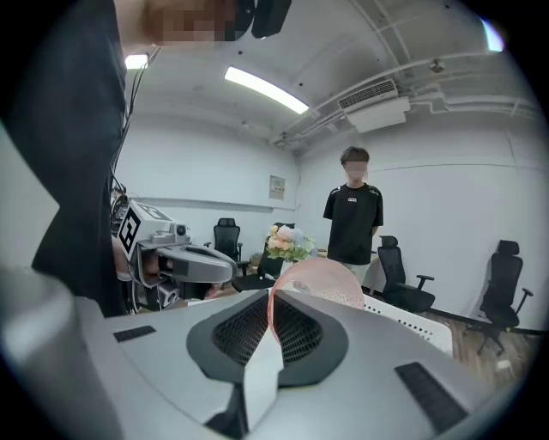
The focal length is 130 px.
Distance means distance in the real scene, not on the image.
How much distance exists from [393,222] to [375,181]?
2.497ft

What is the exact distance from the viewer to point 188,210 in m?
2.20

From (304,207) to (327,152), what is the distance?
56.92 inches

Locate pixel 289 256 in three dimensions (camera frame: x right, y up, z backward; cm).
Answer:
(8.1, -14.7, -60.7)

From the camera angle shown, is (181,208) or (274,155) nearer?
(181,208)

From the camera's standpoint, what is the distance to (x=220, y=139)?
2.26m

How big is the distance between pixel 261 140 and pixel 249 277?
9.562 feet

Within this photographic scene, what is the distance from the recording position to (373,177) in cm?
189.0

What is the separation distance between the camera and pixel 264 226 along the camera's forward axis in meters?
3.09

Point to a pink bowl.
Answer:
[322,283]

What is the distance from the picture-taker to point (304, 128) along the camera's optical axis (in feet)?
7.81

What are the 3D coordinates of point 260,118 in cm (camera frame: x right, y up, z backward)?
(-25.1, 221.3, -222.1)

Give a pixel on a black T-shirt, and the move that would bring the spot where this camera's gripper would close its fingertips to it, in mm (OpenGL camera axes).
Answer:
(352, 223), offset (658, 69, -847)

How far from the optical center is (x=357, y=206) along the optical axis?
933mm

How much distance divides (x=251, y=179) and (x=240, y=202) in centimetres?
57.7

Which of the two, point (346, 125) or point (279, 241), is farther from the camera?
point (346, 125)

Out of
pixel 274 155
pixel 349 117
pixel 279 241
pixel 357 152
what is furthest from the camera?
pixel 274 155

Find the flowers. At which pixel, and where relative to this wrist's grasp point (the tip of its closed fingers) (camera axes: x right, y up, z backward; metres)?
(288, 244), offset (0.080, -0.032, -0.473)

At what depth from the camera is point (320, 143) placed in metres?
2.63

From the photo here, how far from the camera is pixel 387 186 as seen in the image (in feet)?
5.60
